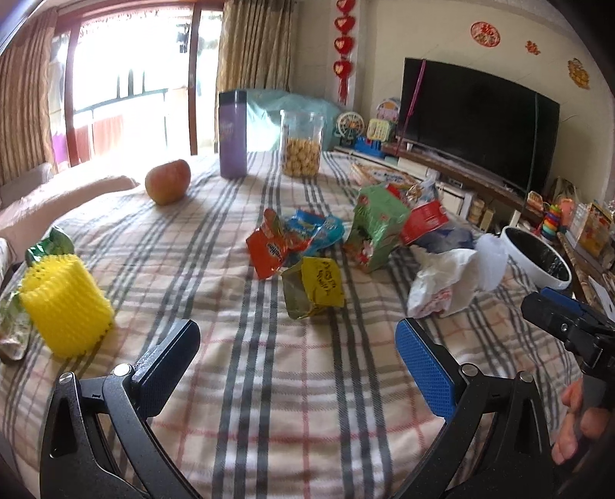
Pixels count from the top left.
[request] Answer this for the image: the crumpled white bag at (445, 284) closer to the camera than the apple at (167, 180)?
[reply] yes
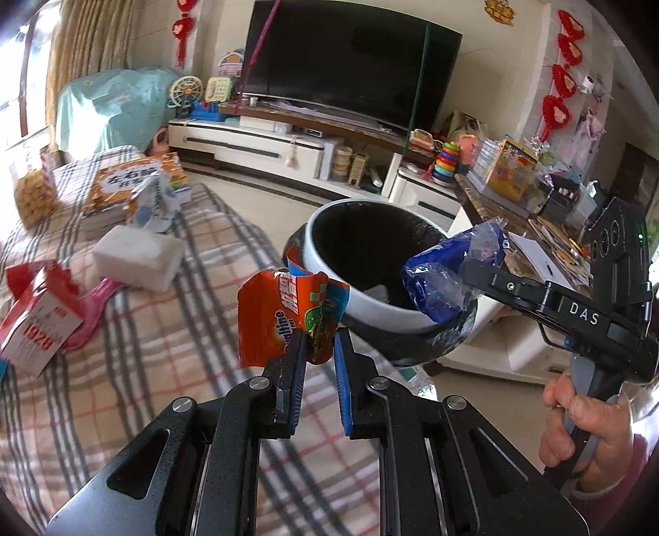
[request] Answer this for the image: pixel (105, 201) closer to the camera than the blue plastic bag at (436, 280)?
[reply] no
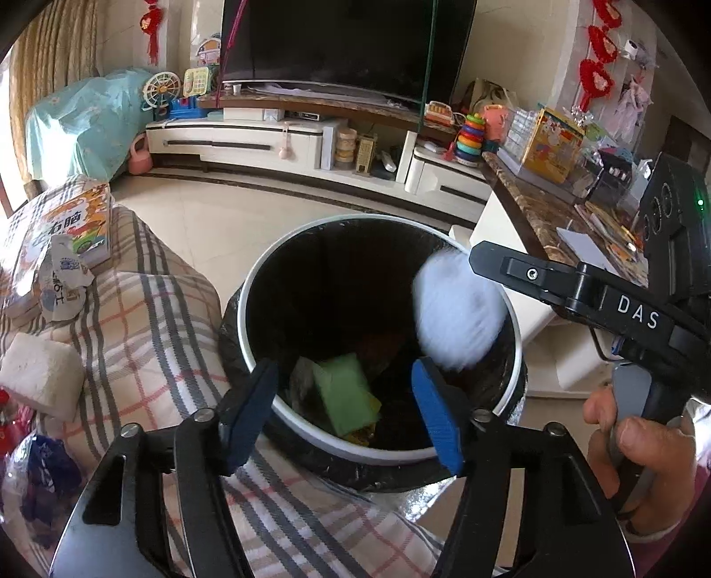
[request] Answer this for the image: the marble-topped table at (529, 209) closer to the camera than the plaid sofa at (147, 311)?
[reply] no
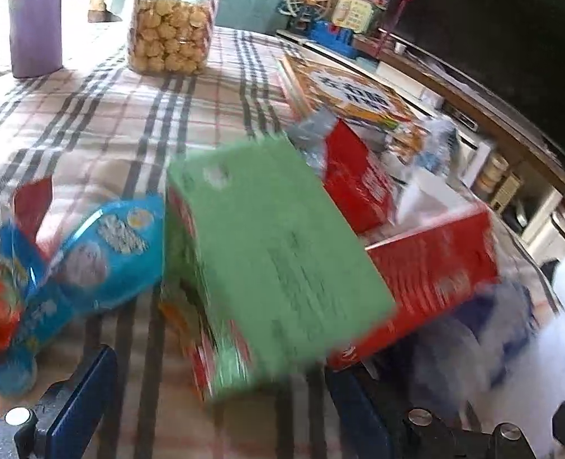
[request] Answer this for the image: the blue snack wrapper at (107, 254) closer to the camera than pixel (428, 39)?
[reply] yes
